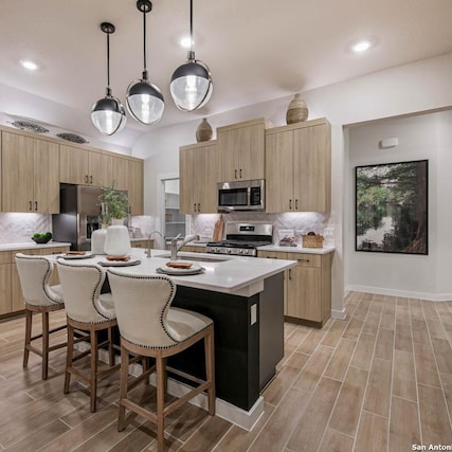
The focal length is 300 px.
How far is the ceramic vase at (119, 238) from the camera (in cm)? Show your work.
Opposite edges: (117, 224), (117, 257)
Real span ~ 28.8 cm
Span in pixels = 257 - 224 = 33 px
Depth = focal length * real span / span in pixels = 300 * 28.8 / 33 = 261.8 cm
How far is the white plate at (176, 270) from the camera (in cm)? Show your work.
Opposite edges: (156, 271), (205, 269)
Real span ~ 31.9 cm
Span in pixels = sqrt((205 - 156)**2 + (271 - 269)**2) = 49 px
Depth = focal length * real span / span in pixels = 300 * 31.9 / 49 = 195.3 cm
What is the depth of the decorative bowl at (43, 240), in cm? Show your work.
Opposite edges: (32, 239), (51, 239)
Real span ~ 29.1 cm
Span in pixels = 51 - 32 = 19 px
Depth = focal length * real span / span in pixels = 300 * 29.1 / 19 = 459.5 cm
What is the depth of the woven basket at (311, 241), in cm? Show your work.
Opposite edges: (301, 241), (323, 241)
Real span ~ 29.2 cm
Span in pixels = 323 - 301 = 22 px
Depth = focal length * real span / span in pixels = 300 * 29.2 / 22 = 398.2 cm
